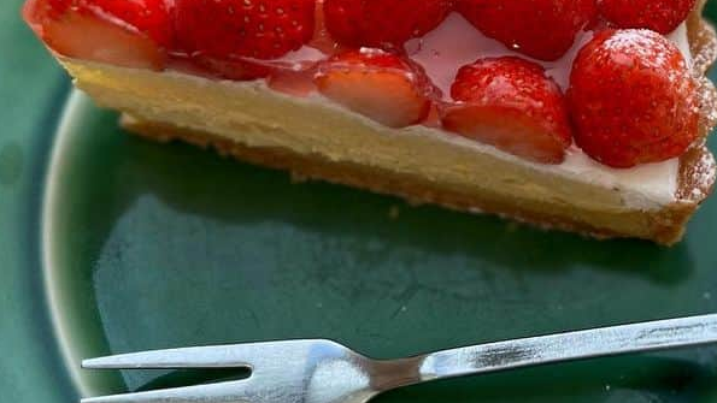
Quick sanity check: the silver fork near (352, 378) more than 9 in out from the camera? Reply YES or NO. YES.
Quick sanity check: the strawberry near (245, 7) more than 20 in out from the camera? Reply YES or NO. NO.
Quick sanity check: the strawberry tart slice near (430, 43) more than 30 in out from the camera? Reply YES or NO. NO.
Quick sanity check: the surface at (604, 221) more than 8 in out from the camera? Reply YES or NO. YES.
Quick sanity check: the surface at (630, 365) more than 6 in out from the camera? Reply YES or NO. YES.
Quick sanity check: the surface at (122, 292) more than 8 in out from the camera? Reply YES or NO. YES.
